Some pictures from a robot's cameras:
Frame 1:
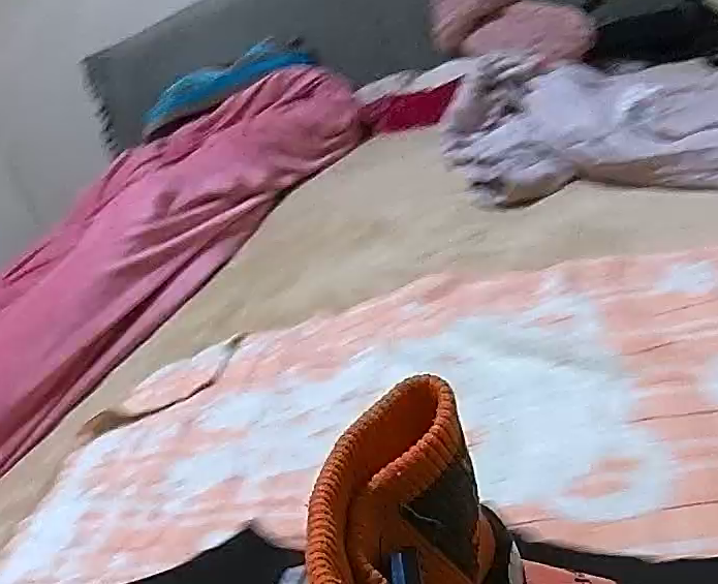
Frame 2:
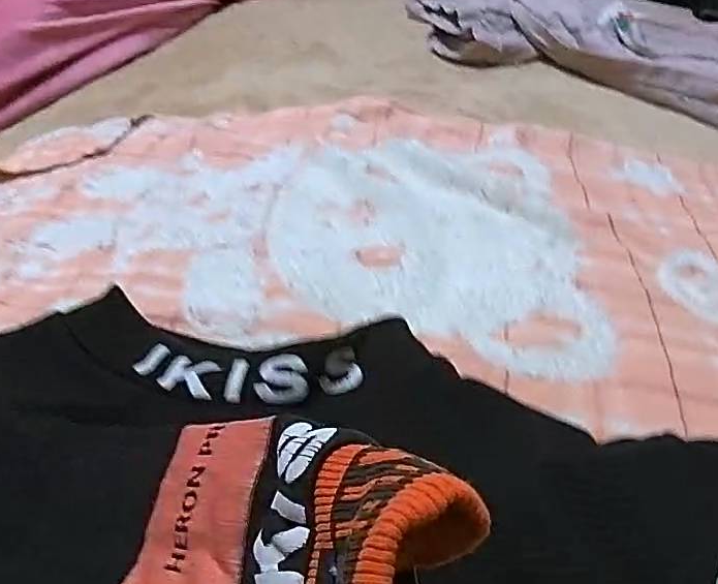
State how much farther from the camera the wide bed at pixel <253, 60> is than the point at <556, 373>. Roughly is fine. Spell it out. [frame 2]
twenty inches
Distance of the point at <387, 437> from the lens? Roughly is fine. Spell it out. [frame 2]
nine inches
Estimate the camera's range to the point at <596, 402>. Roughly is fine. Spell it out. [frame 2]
ten inches
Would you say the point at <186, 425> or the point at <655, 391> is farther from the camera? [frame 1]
the point at <186, 425>
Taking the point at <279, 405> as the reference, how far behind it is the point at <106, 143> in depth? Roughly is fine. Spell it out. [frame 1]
sixty-nine inches
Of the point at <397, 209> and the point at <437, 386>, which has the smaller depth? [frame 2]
the point at <437, 386>
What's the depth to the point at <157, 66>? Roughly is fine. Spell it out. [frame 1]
eighty-five inches
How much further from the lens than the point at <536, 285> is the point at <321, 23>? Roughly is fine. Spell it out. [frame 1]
fifty-five inches
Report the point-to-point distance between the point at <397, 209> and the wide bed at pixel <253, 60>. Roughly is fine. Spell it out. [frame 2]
nineteen inches
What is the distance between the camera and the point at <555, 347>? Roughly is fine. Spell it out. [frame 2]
eleven inches
